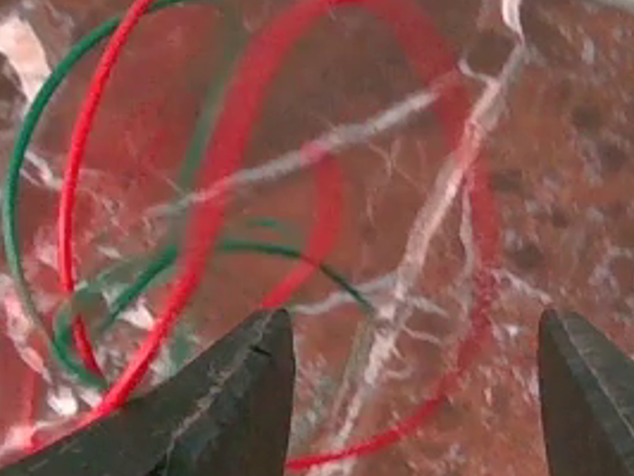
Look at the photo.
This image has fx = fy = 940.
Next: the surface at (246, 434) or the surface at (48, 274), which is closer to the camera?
surface at (246, 434)
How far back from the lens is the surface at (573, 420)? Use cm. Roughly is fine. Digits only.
9
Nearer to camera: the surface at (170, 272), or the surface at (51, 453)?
surface at (51, 453)
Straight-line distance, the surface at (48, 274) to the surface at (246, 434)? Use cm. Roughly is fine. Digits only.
24
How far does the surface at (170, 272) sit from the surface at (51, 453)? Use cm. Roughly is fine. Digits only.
23
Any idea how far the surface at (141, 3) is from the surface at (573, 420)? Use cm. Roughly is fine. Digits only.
33
